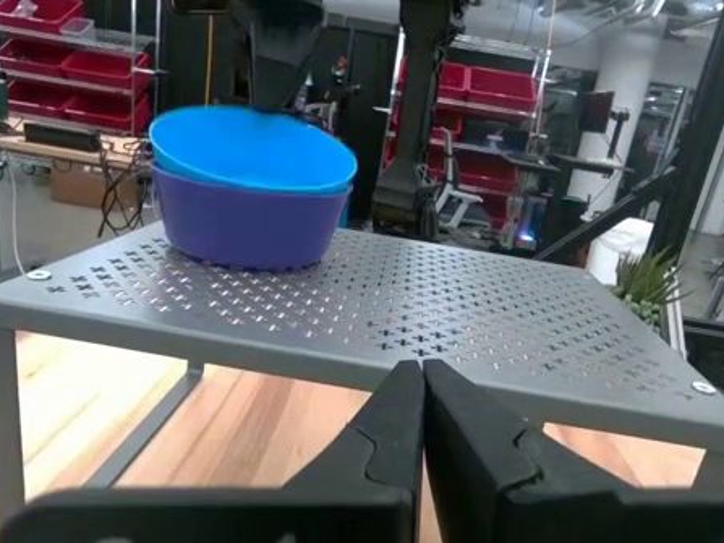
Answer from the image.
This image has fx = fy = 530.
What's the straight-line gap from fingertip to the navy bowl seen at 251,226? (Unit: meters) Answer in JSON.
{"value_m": 0.177}
